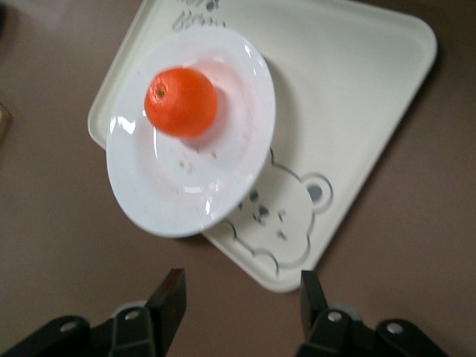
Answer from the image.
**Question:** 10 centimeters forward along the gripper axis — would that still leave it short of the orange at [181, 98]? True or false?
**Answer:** True

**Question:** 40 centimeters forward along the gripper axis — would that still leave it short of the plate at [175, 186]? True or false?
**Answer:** False

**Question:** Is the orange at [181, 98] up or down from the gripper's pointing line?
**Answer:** up

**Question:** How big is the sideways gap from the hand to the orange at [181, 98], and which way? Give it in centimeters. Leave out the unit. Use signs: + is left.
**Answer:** 6.8

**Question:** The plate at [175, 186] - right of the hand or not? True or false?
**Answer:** False

